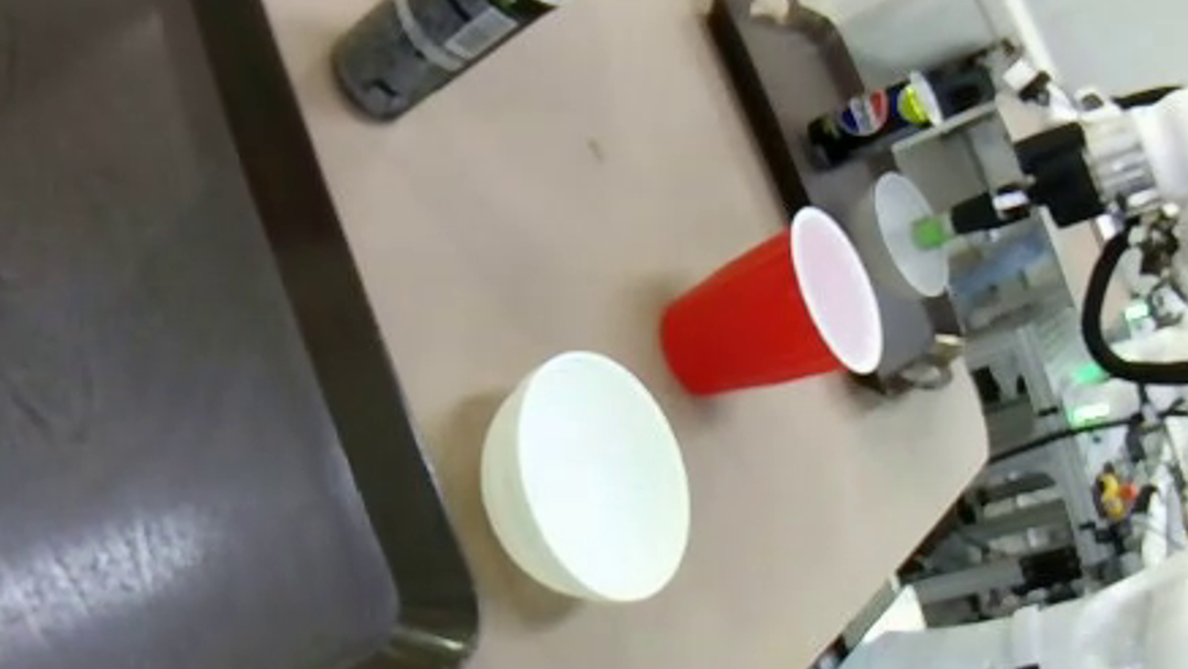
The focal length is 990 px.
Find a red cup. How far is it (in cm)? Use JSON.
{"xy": [784, 314], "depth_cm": 52.3}
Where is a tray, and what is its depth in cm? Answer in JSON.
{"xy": [82, 518], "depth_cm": 29.0}
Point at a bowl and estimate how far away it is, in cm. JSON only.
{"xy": [583, 482], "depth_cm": 43.0}
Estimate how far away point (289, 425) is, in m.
0.367
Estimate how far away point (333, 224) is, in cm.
37.6
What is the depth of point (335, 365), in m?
0.381
